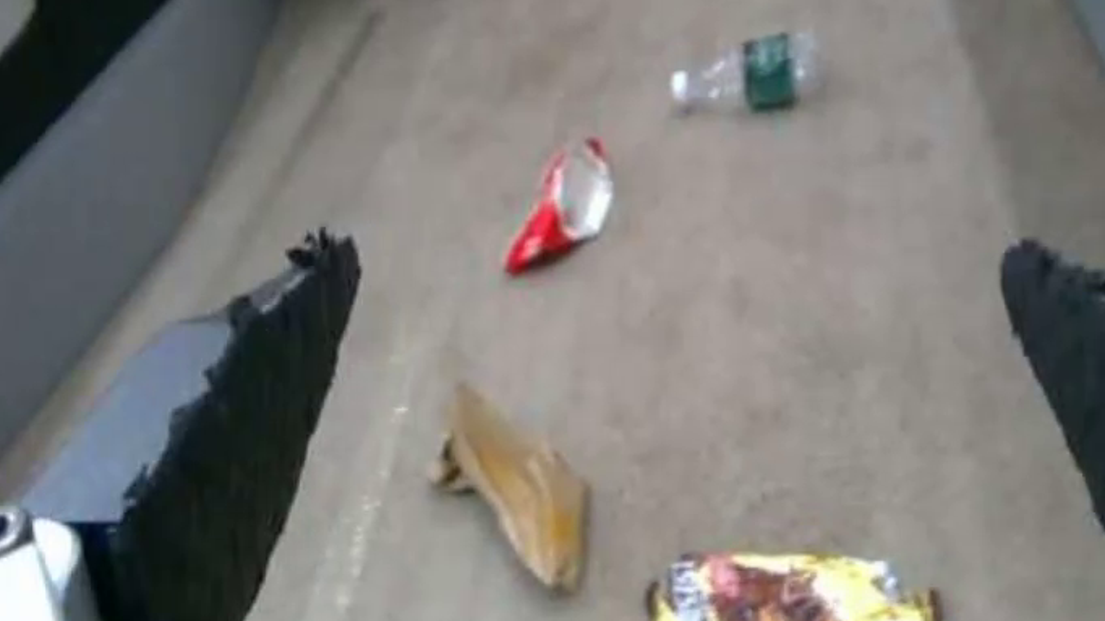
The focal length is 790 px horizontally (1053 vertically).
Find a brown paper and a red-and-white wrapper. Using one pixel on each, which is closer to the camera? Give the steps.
Brown paper: pixel (520, 474), depth ≈ 64.1 cm
Red-and-white wrapper: pixel (569, 211), depth ≈ 87.6 cm
Depths: 64.1 < 87.6
Answer: brown paper
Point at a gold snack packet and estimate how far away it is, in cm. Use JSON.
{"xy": [738, 616], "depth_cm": 55.5}
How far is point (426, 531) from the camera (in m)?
0.689
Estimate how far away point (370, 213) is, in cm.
104.4
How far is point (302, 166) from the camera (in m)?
1.173
